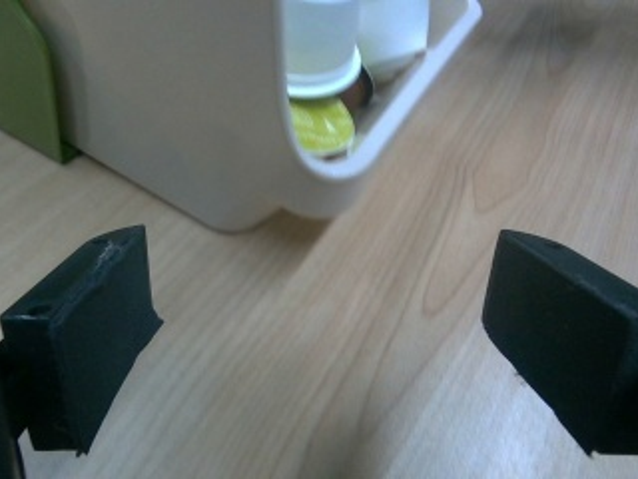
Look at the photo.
Question: How far into the scene is the surface at (290, 304), counting from the camera? Use a full sentence.
Answer: The camera sees the surface at (290, 304) at a depth of 6.1 inches.

Question: If you stretched a string from the surface at (162, 382) straight to the surface at (290, 304), how long would it be? Reply in plain English.
Answer: Straight-line distance, the surface at (162, 382) to the surface at (290, 304): 2.0 inches.

Question: Next: depth of the surface at (381, 206) minus depth of the surface at (134, 152). Use a full sentence.
Answer: The additional distance from the camera to the surface at (381, 206), beyond the surface at (134, 152), is 1.1 inches.

Question: How far off is the surface at (537, 20) from whoever took this picture? Use a full sentence.
Answer: Seen from the camera, the surface at (537, 20) lies at a depth of 11.9 inches.

